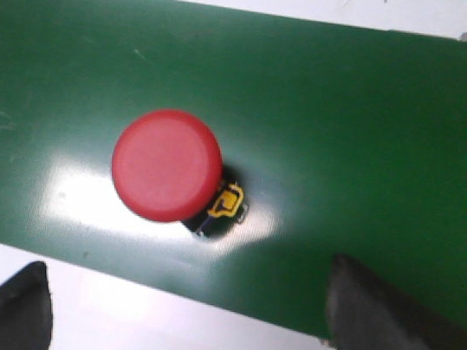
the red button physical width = 0.04 m.
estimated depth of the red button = 0.14 m.
